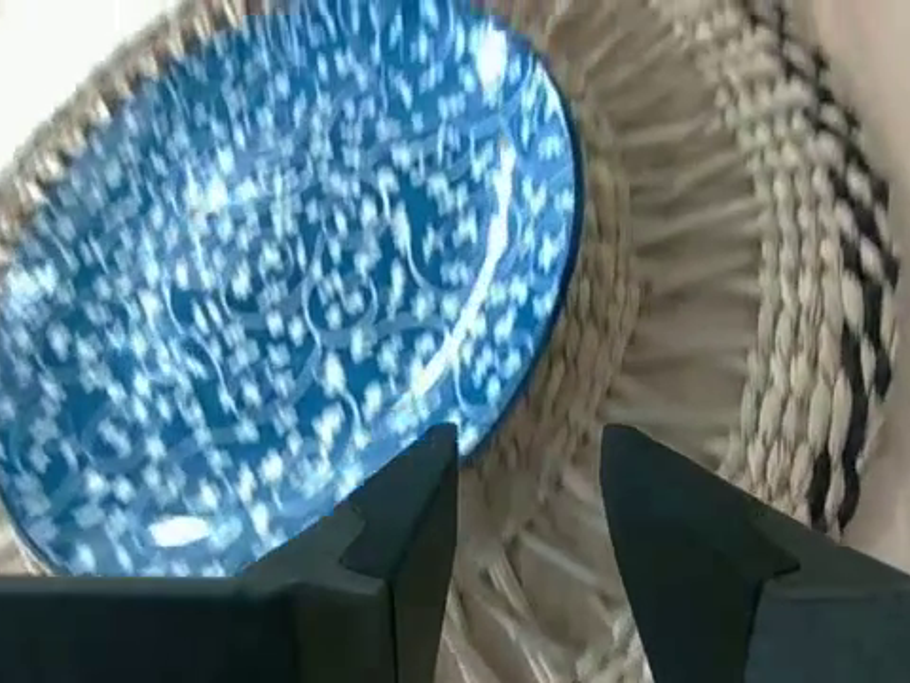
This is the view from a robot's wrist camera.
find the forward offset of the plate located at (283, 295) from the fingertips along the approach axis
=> For the fingertips to be even with the plate, the arm must advance 10.2 centimeters.
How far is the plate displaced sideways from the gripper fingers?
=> Compared with the fingertips, the plate sits off to the side by 7.4 centimeters to the left.
